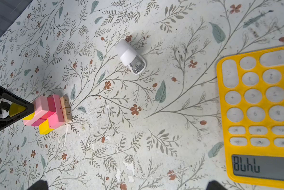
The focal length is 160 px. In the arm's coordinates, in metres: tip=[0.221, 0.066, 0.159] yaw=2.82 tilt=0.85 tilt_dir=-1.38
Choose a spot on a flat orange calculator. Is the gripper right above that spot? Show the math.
Flat orange calculator: at (273, 111)
Spot straight below the gripper: (179, 161)
Error right in the picture: about 0.107 m
Error up in the picture: about 0.053 m
Picture right, in the arm's axes = (cos(yaw), sin(yaw)) = (cos(2.82), sin(2.82)) = (-0.949, 0.316)
Picture up, in the arm's axes = (-sin(yaw), cos(yaw)) = (-0.316, -0.949)
Move = error right * picture right + error up * picture up = 0.107 * (-0.949, 0.316) + 0.053 * (-0.316, -0.949) = (-0.118, -0.016) m
Target = tip + move = (0.221, 0.066) + (-0.118, -0.016) = (0.103, 0.050) m
Length of the move = sqrt((-0.118)^2 + (-0.016)^2) = 0.119 m
Lined up (within 0.02 m)? 0.119 >= 0.02, so no
